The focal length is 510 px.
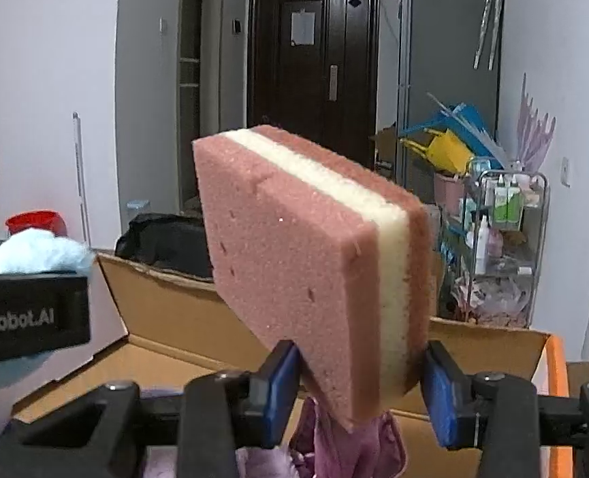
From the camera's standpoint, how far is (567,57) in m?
1.419

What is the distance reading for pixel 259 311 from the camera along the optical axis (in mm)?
158

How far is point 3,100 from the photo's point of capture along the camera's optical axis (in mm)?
2579

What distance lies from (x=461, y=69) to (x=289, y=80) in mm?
2212

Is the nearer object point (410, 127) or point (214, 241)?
point (214, 241)

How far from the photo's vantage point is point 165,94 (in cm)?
309.8

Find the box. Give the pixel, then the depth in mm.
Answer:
(496,342), 254 mm

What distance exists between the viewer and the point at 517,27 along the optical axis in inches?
82.98

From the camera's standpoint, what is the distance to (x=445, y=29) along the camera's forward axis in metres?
2.495

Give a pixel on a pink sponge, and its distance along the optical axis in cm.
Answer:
(312, 281), 12.2 cm

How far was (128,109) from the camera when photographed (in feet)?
8.681

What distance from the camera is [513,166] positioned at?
6.401 feet

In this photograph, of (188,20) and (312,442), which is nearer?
(312,442)

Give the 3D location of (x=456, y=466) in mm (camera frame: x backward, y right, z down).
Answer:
(-247, 85, 125)

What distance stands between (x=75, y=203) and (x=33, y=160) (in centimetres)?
37.8

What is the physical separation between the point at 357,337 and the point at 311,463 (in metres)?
0.094

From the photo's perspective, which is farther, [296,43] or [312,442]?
[296,43]

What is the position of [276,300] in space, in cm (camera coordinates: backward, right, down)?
(-14.5, -0.5, 1.8)

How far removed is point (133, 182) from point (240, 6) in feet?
7.449
